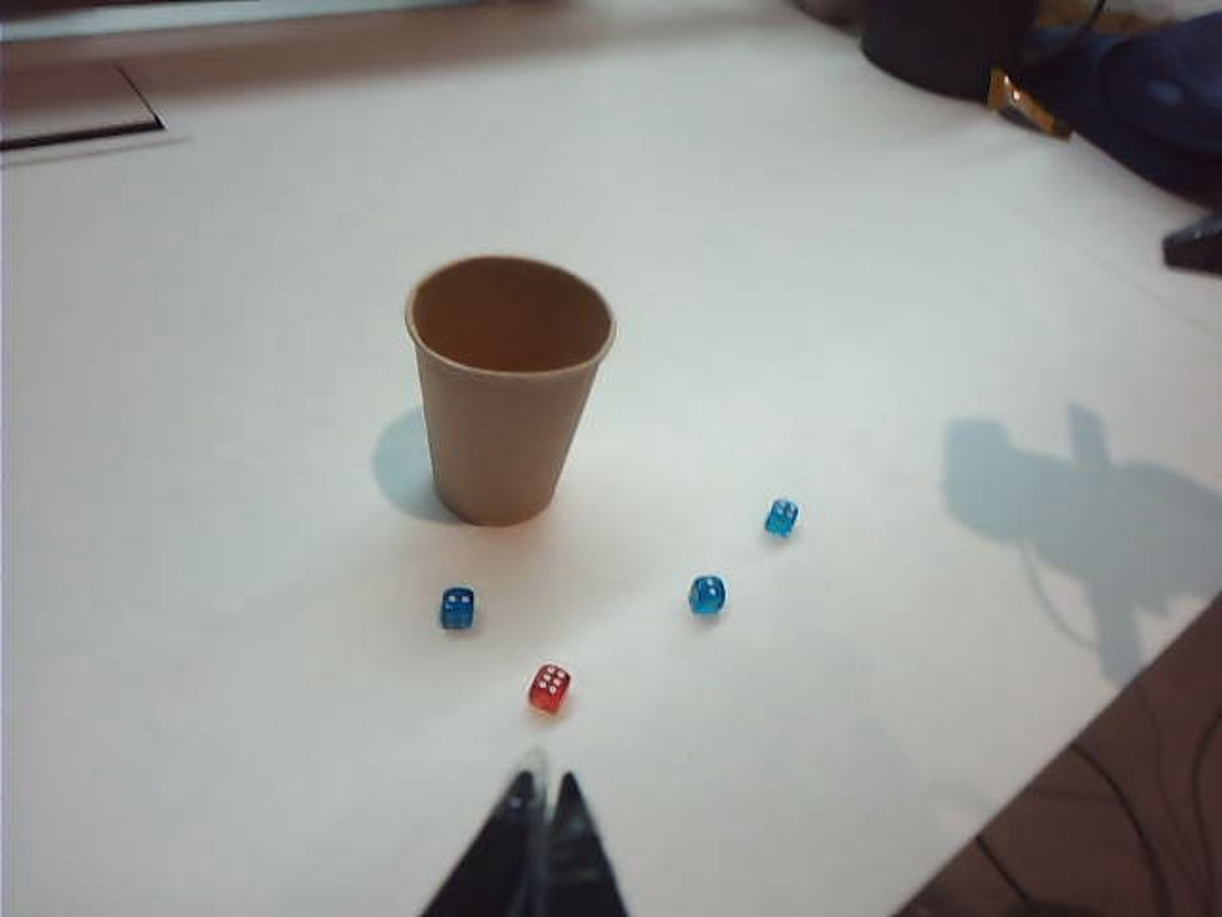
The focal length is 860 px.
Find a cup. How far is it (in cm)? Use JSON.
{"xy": [510, 333], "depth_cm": 35.8}
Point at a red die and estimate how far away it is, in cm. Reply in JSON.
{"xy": [548, 682], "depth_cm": 30.5}
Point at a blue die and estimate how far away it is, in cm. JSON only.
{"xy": [455, 600], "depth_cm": 32.1}
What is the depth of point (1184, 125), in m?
0.703
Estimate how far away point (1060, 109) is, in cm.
78.8
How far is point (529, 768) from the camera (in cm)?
29.5
